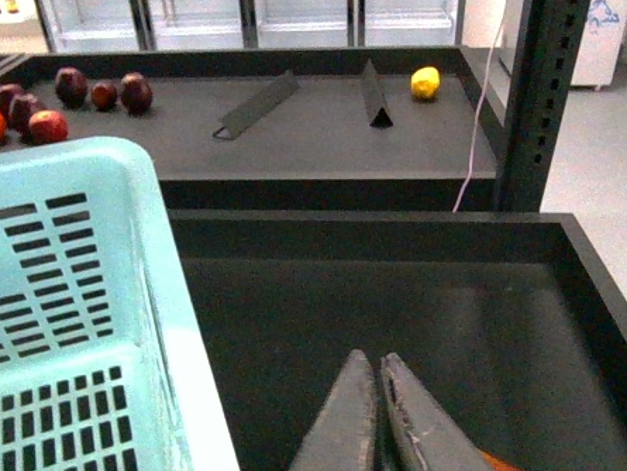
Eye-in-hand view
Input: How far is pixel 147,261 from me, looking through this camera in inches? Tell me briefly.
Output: It's 12.2 inches away.
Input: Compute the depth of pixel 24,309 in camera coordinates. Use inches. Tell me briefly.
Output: About 16.7 inches from the camera.
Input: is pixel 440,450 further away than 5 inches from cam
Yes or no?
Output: No
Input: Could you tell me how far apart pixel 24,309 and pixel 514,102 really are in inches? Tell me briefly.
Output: Roughly 24.7 inches.
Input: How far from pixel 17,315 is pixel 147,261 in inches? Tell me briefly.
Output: Roughly 7.1 inches in a straight line.
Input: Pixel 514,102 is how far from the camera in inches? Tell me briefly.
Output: It's 29.3 inches away.
